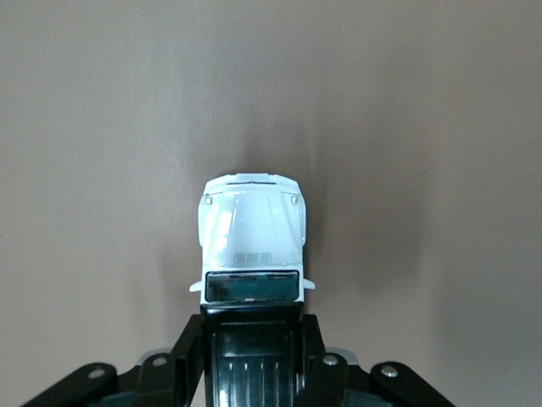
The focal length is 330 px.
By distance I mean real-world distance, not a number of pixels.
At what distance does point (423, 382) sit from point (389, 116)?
0.125 metres

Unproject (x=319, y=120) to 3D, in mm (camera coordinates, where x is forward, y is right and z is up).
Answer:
(170, 24, 45)

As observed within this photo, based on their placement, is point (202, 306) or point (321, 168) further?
point (321, 168)

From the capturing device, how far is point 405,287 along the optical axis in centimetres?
18.7

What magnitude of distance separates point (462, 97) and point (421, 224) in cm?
7.1

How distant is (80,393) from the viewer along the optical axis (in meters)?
0.097

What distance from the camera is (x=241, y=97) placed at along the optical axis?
16.6 centimetres

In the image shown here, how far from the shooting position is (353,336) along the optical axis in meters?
0.191

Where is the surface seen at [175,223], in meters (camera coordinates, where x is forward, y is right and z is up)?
(0.175, -0.052, -0.009)

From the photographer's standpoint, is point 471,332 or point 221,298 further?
point 471,332

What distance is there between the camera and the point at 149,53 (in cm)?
16.1

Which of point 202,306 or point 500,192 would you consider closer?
point 202,306

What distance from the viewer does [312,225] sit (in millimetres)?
179

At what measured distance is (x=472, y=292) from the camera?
0.190m

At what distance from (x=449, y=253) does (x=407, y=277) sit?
0.027 meters

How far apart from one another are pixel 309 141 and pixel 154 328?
0.134 meters

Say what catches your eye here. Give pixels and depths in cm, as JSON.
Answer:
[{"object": "white jeep toy", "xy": [252, 237], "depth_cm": 14.8}]

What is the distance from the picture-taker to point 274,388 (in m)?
0.138
